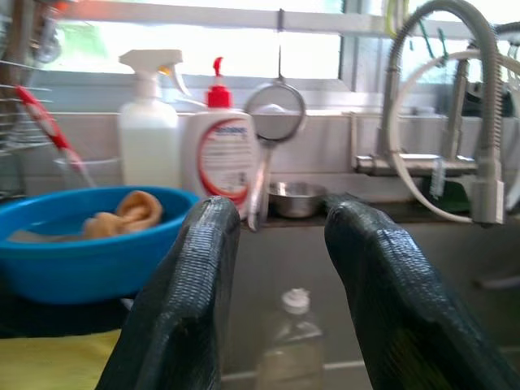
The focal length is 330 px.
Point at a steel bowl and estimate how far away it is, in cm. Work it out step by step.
Position in the image: (296, 199)
Edges: (269, 200), (322, 200)
Size in pixels = 322 - 269 = 53 px
Physical size ≈ 6.7 cm
Distance = focal length * physical size / size in pixels = 330 * 6.7 / 53 = 41.7 cm
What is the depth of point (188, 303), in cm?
5.7
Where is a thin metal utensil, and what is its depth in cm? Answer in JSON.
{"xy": [277, 123], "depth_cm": 42.0}
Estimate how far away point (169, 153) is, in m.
0.386
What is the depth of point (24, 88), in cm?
31.8
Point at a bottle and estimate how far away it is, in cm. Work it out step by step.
Position in the image: (219, 138)
Edges: (185, 129), (256, 142)
Size in pixels = sqrt((256 - 185)^2 + (142 - 129)^2) = 72 px
Physical size ≈ 8.5 cm
Distance = focal length * physical size / size in pixels = 330 * 8.5 / 72 = 39.0 cm
